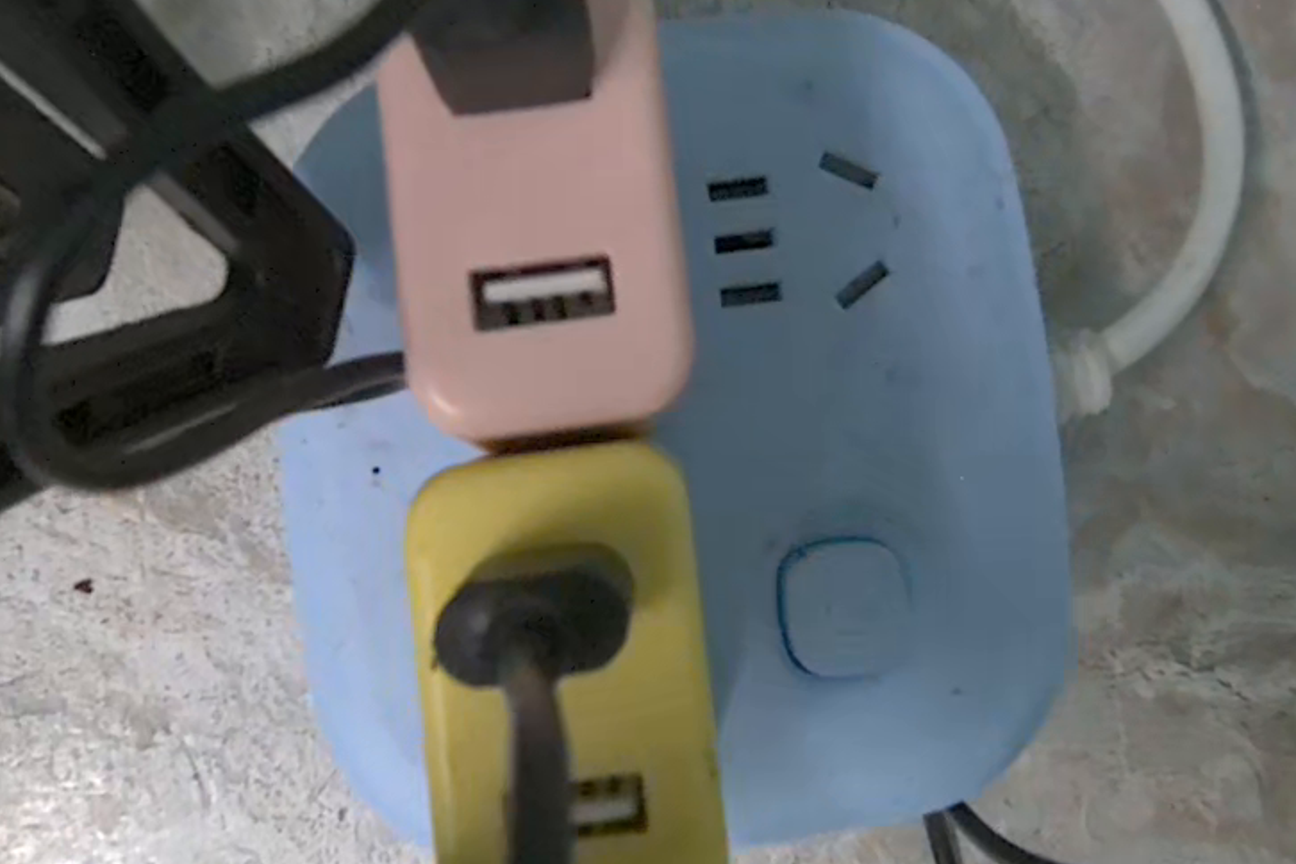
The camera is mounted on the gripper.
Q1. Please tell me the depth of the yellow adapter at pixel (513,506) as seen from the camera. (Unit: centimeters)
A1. Approx. 10.3 cm

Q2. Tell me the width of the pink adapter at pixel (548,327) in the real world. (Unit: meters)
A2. Approx. 0.025 m

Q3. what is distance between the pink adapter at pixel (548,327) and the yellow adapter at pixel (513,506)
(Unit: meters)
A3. Approx. 0.015 m

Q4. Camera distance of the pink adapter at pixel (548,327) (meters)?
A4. Approx. 0.102 m

